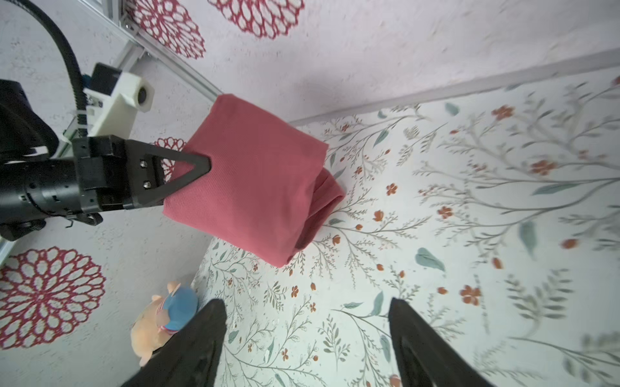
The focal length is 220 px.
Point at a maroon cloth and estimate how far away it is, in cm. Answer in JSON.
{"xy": [265, 198], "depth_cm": 26.1}
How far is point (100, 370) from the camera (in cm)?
56.8
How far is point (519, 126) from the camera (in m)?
0.237
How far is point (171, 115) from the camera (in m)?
0.623
